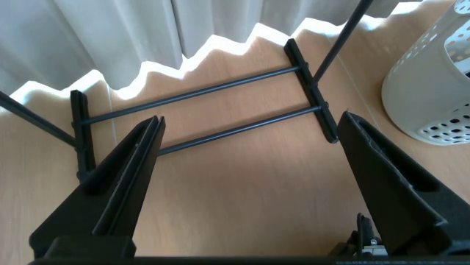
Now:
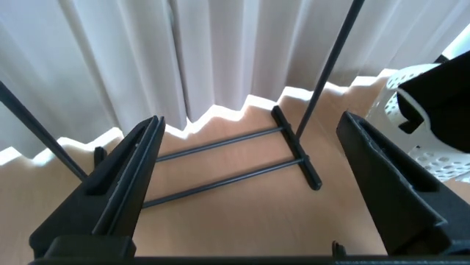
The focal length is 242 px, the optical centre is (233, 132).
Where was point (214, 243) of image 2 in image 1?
[216, 201]
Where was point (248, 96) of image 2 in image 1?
[256, 25]
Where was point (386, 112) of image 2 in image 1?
[444, 47]
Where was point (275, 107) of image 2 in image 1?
[289, 40]
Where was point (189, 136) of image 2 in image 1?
[186, 75]
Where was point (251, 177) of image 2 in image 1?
[258, 126]
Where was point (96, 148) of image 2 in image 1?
[72, 91]
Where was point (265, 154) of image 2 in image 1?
[275, 100]
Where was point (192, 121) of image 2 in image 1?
[187, 57]
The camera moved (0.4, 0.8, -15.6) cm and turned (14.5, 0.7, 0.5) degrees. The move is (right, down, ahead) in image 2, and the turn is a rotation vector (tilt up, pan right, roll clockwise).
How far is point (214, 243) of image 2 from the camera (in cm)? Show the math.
Same point in image 1: (216, 201)
Lens distortion: small
Without the rotation = (216, 201) rotated by (-14.5, -0.7, -0.5) degrees = (212, 274)
Parallax in y = 274 − 243 = 31 px
Pixels from centre = 274 − 132 = 142 px
Depth = (focal length × move down − pixels from centre × move ahead) / parallax = (242 × 0.8 − 142 × (-15.6)) / 31 = (193.6 − (-2215.2)) / 31 = 2408.8 / 31 = 77.7 cm
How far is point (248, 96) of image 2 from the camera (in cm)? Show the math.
Same point in image 1: (256, 25)
Lens distortion: small
Without the rotation = (256, 25) rotated by (-14.5, -0.7, -0.5) degrees = (251, 92)
Parallax in y = 92 − 96 = -4 px, too small to triangulate
Depth ≈ 110.9 cm
